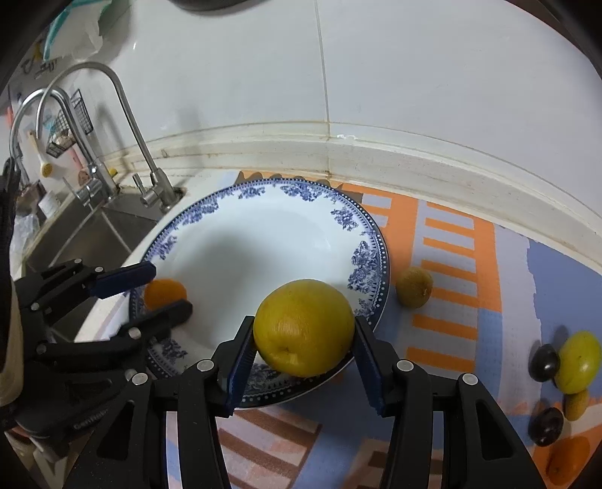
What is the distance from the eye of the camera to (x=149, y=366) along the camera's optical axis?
120 mm

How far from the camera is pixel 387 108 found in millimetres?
186

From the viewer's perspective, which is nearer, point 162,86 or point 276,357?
point 276,357

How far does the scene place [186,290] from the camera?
17.4cm

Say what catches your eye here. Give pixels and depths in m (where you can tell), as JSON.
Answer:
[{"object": "yellow-green fruit", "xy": [578, 361]}, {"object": "small orange", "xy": [164, 292], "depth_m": 0.146}, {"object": "large yellow citrus fruit", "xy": [304, 327], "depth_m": 0.089}, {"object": "small brown fruit", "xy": [414, 288], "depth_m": 0.135}, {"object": "blue-and-white plate", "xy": [361, 260], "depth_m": 0.164}, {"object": "striped mat", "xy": [452, 263], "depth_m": 0.163}]

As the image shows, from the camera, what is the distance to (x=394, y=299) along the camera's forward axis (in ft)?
0.498

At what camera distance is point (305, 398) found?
0.388ft

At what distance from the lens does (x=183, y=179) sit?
1.043 feet

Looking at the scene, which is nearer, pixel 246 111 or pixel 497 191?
pixel 497 191

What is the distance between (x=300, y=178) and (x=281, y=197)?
0.040 meters

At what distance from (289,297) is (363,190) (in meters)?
0.166

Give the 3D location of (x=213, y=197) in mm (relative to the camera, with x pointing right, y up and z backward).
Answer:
(-101, 68, -238)

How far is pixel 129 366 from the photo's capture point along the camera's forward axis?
8.1 cm

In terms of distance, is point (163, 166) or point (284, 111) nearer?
point (284, 111)

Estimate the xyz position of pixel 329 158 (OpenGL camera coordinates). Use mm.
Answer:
(28, 114, -245)

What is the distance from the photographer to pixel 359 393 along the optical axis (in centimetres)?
11.6

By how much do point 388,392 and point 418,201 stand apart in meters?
0.194

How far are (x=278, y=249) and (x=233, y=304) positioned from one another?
5.8 centimetres
